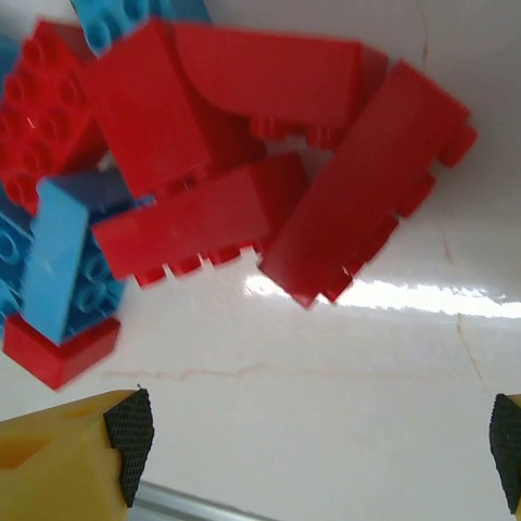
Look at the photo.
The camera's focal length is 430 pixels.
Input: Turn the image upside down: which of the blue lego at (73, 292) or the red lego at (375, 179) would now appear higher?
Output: The blue lego
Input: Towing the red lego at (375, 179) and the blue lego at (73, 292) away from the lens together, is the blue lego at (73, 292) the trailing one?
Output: No
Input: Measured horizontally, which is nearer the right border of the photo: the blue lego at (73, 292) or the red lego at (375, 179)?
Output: The red lego
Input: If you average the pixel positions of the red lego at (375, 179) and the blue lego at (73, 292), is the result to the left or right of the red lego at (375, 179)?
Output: Left
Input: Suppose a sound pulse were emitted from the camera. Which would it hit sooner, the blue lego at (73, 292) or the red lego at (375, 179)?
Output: The red lego
